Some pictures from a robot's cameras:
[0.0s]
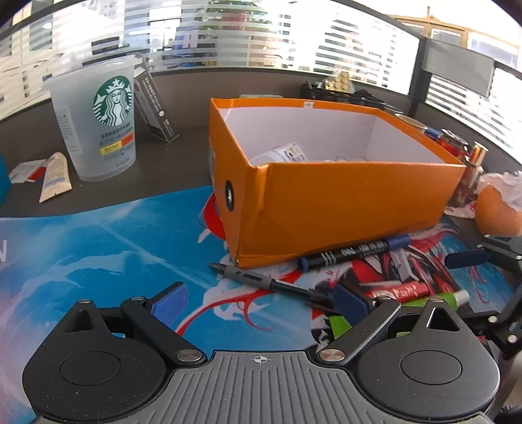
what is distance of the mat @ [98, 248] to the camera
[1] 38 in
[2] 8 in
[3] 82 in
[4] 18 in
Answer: 2
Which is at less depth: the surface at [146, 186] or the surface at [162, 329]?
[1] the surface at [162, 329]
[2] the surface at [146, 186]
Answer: 1
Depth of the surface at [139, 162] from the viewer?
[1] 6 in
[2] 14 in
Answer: 2
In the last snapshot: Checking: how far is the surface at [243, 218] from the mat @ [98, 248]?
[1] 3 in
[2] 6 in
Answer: 2
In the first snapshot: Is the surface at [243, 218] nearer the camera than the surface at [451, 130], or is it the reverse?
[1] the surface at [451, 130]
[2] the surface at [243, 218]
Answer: 2
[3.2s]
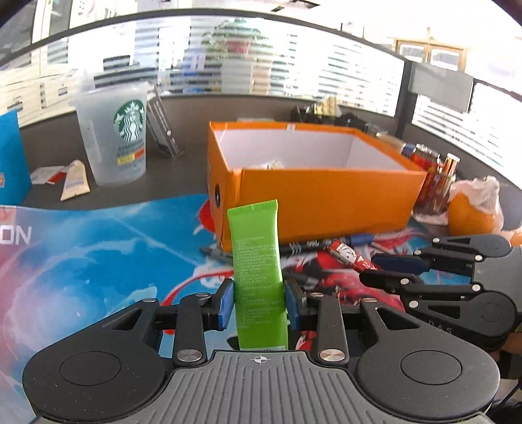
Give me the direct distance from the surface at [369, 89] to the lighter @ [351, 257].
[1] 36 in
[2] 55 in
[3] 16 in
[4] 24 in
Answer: 4
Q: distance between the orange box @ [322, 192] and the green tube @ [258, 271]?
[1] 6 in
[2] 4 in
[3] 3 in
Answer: 1
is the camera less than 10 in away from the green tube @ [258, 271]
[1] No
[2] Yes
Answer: 2
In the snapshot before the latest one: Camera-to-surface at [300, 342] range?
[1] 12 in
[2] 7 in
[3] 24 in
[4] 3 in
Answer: 2
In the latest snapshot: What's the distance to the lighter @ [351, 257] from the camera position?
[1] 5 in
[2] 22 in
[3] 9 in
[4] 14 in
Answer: 3
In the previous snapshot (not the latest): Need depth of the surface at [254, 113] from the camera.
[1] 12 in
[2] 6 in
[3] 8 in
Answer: 1
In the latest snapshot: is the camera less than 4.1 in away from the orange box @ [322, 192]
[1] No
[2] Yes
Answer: 1
